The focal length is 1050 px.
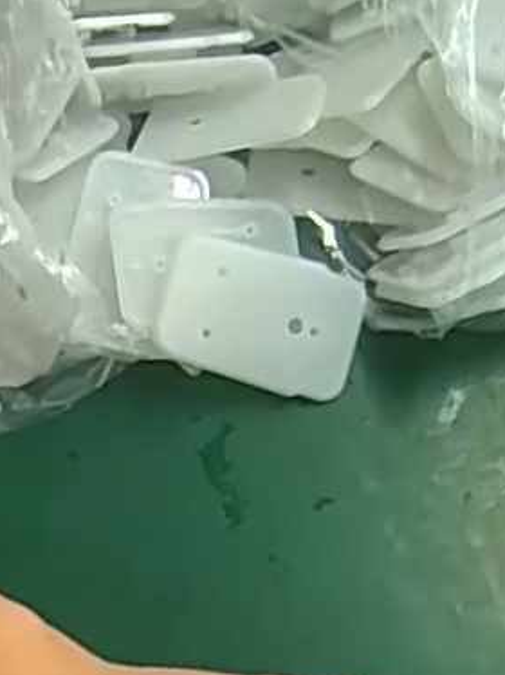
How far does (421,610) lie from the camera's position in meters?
0.327

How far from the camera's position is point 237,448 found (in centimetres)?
35.0

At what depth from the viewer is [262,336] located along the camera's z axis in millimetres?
353

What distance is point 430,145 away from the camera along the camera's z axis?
14.24 inches

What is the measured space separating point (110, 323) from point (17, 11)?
4.43 inches

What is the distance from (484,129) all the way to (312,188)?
0.227 ft

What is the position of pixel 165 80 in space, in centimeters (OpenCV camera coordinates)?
(-3.2, -9.3, 38.3)

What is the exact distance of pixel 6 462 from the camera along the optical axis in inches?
13.62

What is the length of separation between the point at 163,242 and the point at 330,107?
0.074m

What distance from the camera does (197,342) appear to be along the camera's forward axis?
0.348 metres

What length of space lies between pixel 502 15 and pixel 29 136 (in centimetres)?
16.4

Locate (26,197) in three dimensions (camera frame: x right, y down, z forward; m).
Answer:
(-0.079, -0.049, 0.365)

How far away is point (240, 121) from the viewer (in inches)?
14.48

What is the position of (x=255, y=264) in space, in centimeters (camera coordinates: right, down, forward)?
(0.1, -2.4, 35.3)

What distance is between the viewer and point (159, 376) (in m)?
0.358

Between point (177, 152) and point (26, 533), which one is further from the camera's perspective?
point (177, 152)

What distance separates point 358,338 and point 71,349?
3.83 inches

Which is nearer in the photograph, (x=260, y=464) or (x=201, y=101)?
(x=260, y=464)

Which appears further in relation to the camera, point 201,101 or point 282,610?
point 201,101

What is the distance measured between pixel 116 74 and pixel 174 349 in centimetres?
10.6

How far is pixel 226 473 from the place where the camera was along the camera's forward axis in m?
0.347
